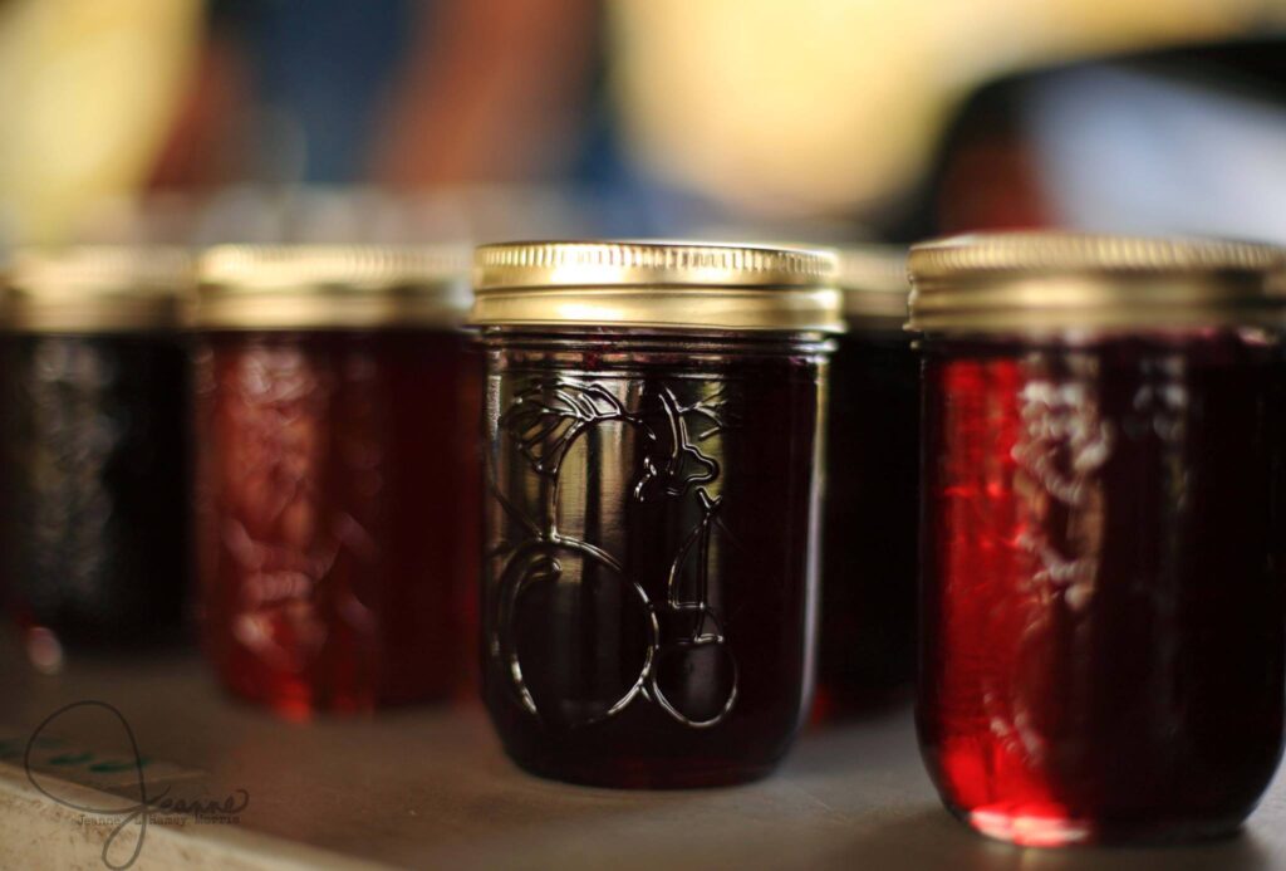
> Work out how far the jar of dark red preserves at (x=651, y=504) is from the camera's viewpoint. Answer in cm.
40.9
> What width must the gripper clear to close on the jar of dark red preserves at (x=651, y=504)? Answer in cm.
6.3
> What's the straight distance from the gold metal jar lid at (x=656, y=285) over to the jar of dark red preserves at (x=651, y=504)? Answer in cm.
4.1
